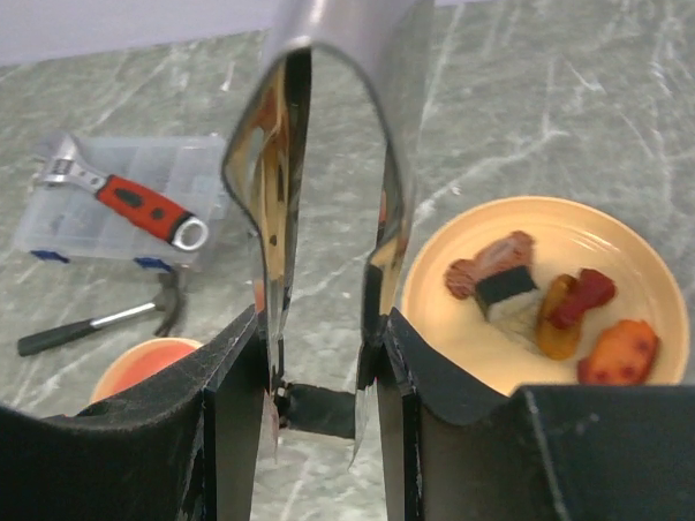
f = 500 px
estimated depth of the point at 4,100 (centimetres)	66.1
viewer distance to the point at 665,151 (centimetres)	43.7
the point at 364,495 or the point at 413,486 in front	point at 413,486
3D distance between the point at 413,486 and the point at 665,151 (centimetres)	46.9
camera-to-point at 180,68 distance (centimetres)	61.6
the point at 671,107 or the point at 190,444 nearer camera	point at 190,444
